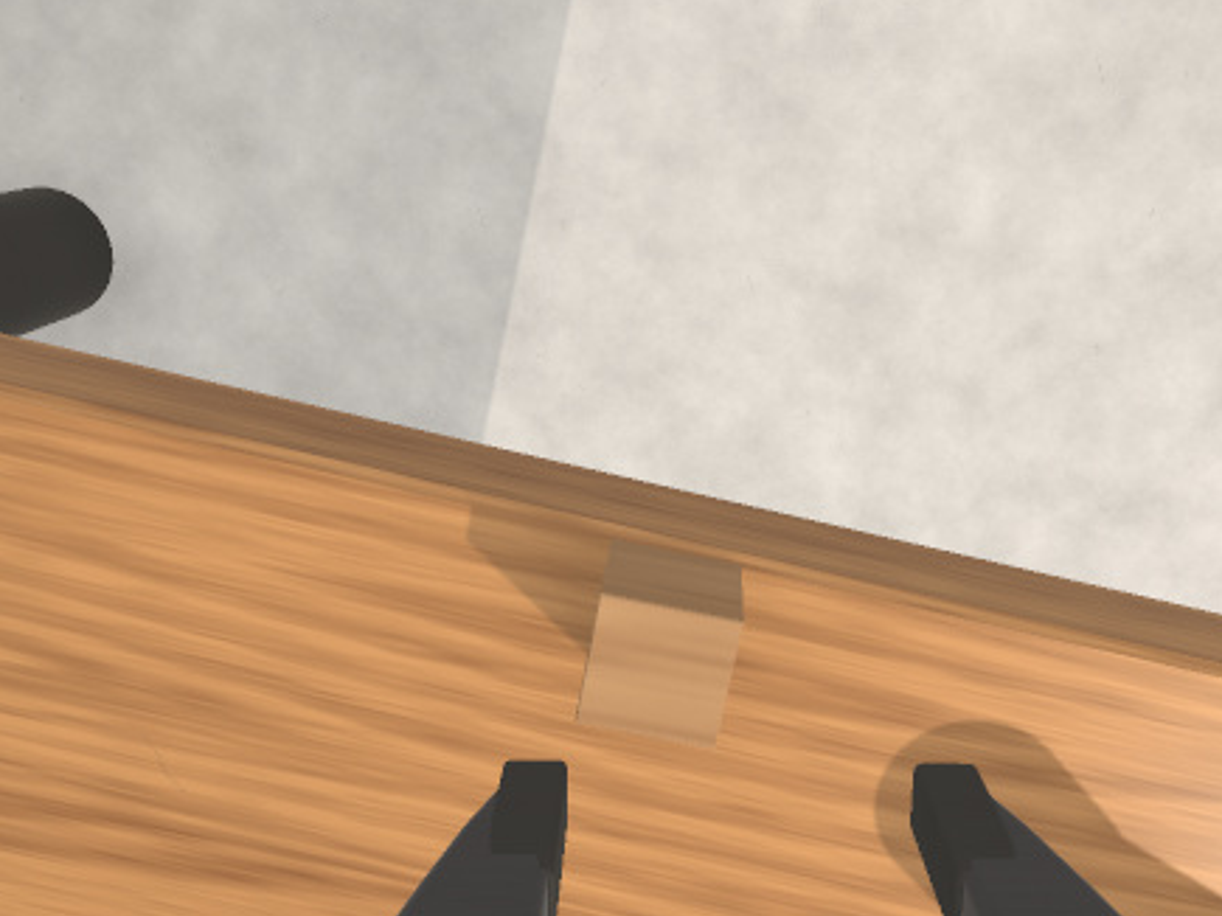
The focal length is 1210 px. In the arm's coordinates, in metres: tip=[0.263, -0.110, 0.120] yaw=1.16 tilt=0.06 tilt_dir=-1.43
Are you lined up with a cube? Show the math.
Cube: at (661, 644)
Going straight down, the gripper lands at: (734, 618)
Error right in the image ≈ -0.013 m
Error up in the image ≈ 0.006 m (measured in the arm's xy plane; from this camera angle, the point appears below the landing spot)
Image right, in the arm's axes = (cos(yaw), sin(yaw)) = (cos(1.16), sin(1.16)) = (0.399, 0.917)
Image up, in the arm's axes = (-sin(yaw), cos(yaw)) = (-0.917, 0.399)
Move = error right × image right + error up × image up = -0.013 × (0.399, 0.917) + 0.006 × (-0.917, 0.399) = (-0.011, -0.010) m
Target = tip + move = (0.263, -0.110) + (-0.011, -0.010) = (0.252, -0.120) m
Length of the move = √((-0.011)² + (-0.010)²) = 0.015 m
Lined up (within 0.02 m)? 0.015 < 0.02, so yes
